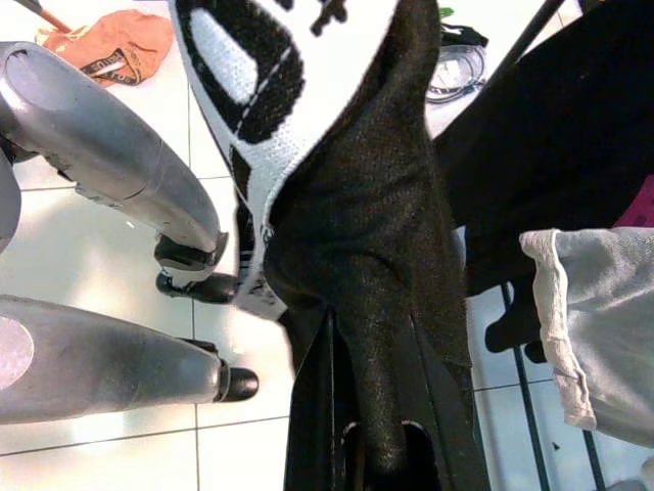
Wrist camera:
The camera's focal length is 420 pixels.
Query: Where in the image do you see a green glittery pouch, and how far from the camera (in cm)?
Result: No green glittery pouch in this image
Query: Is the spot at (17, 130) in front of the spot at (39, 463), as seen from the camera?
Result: Yes
